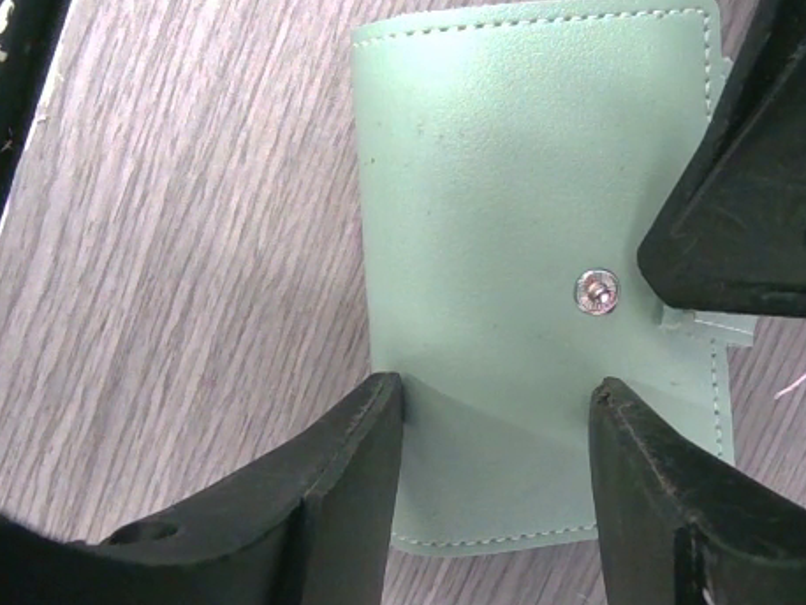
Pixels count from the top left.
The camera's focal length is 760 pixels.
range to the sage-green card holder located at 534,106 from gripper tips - 6 centimeters
